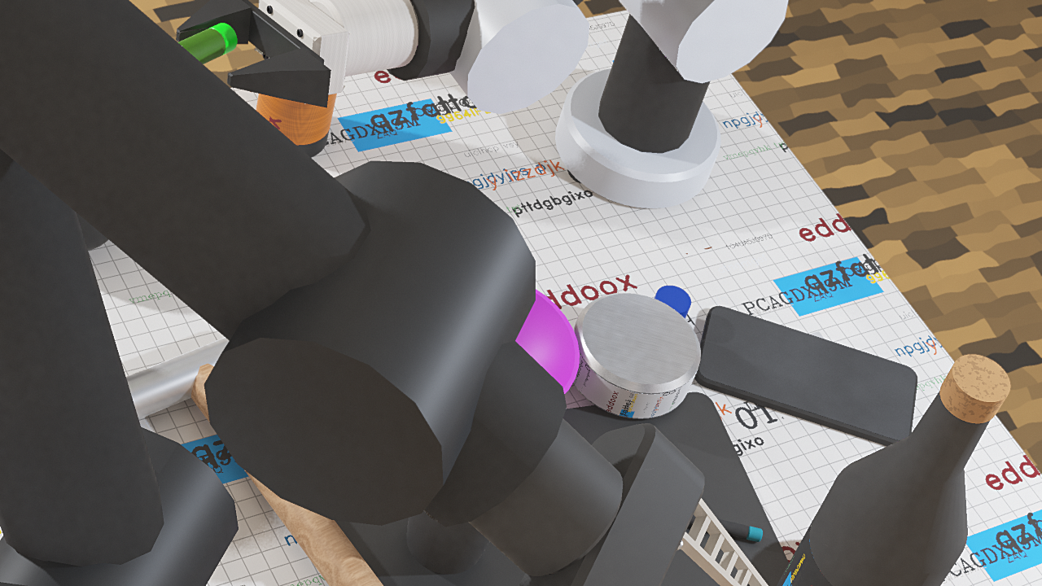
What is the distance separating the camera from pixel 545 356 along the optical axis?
53.00 inches

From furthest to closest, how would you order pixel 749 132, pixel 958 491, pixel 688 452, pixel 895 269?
1. pixel 895 269
2. pixel 749 132
3. pixel 688 452
4. pixel 958 491

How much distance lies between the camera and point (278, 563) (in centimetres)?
121.8

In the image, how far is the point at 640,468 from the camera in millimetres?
851

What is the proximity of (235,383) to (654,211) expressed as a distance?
29.53 inches

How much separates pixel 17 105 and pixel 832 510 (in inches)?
20.43

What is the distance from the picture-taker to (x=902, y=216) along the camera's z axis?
268.6 cm

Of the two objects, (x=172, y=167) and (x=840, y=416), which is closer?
(x=172, y=167)

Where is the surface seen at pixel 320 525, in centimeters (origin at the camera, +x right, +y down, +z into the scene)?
(-11.7, 13.5, 120.8)

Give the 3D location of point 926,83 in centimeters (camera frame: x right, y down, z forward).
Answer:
(56.3, -29.1, 287.9)

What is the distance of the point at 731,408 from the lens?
137.6 cm

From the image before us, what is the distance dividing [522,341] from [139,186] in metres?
0.625

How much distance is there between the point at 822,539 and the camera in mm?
1101

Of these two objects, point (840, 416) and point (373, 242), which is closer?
point (373, 242)

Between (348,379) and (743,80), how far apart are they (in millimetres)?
2108

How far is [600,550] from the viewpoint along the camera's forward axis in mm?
828

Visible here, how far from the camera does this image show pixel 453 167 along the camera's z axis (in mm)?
1470
